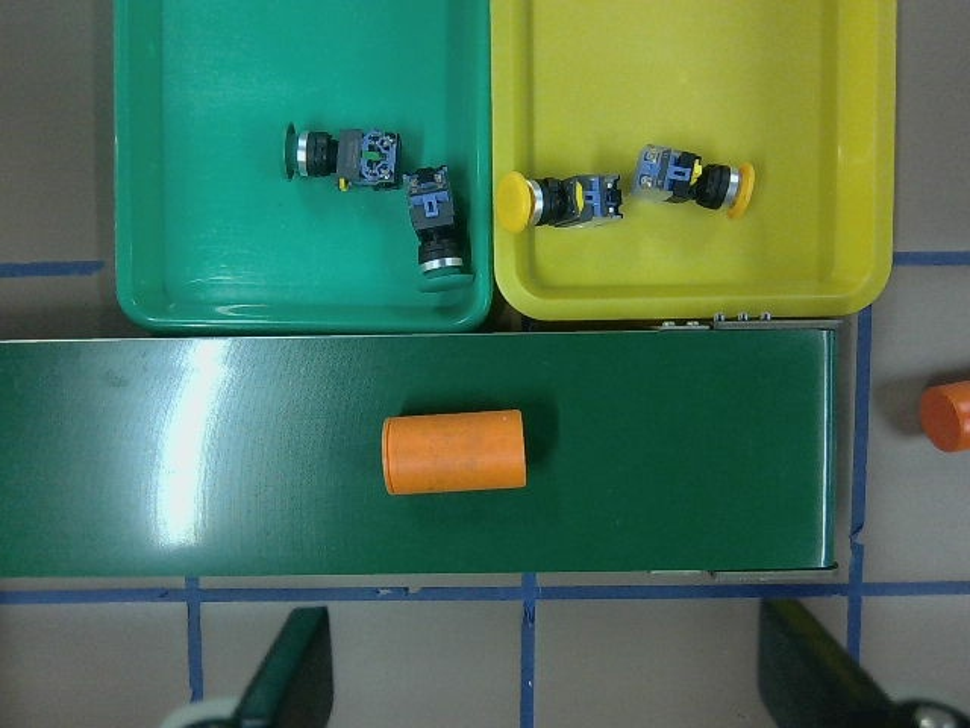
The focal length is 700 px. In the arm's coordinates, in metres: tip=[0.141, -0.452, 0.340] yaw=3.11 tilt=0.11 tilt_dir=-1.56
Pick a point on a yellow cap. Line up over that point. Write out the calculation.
Yellow cap: pixel (513, 196)
Where the gripper would land: (513, 464)
Gap right in the image ≈ 0.004 m
Gap up in the image ≈ 0.161 m
Image right, in the arm's axes = (cos(yaw), sin(yaw)) = (cos(3.11), sin(3.11)) = (-1.000, 0.032)
Image up, in the arm's axes = (-sin(yaw), cos(yaw)) = (-0.032, -1.000)
Move = gap right × image right + gap up × image up = 0.004 × (-1.000, 0.032) + 0.161 × (-0.032, -1.000) = (-0.009, -0.161) m
Goal = tip + move = (0.141, -0.452) + (-0.009, -0.161) = (0.132, -0.613) m
Length of the move = √((-0.009)² + (-0.161)²) = 0.161 m
Lined up to begin with (within 0.02 m)? 0.161 ≥ 0.02, so no
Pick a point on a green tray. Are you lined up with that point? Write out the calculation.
Green tray: pixel (231, 246)
Where the gripper would land: (513, 464)
Gap right in the image ≈ -0.193 m
Gap up in the image ≈ 0.144 m
Image right, in the arm's axes = (cos(yaw), sin(yaw)) = (cos(3.11), sin(3.11)) = (-1.000, 0.032)
Image up, in the arm's axes = (-sin(yaw), cos(yaw)) = (-0.032, -1.000)
Move = gap right × image right + gap up × image up = -0.193 × (-1.000, 0.032) + 0.144 × (-0.032, -1.000) = (0.188, -0.150) m
Goal = tip + move = (0.141, -0.452) + (0.188, -0.150) = (0.329, -0.602) m
Length of the move = √(0.188² + (-0.150)²) = 0.241 m
Lined up (within 0.02 m)? 0.241 ≥ 0.02, so no
